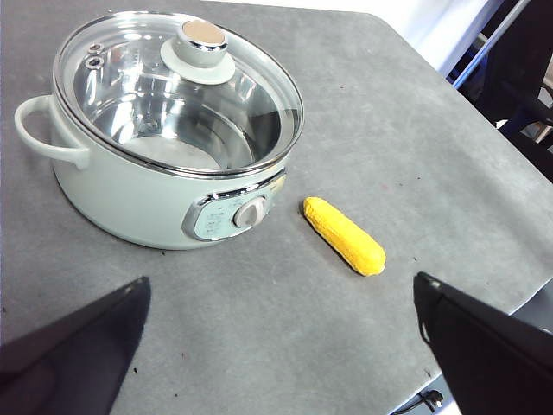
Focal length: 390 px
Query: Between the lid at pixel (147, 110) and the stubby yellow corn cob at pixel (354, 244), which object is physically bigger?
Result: The lid
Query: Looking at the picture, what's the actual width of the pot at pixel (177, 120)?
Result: 239 millimeters
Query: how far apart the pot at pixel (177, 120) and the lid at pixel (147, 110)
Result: 40 millimeters
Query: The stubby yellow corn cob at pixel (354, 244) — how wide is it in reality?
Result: 41 millimeters
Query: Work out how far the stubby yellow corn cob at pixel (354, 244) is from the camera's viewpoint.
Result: 491 millimeters
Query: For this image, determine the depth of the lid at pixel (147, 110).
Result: 480 millimeters
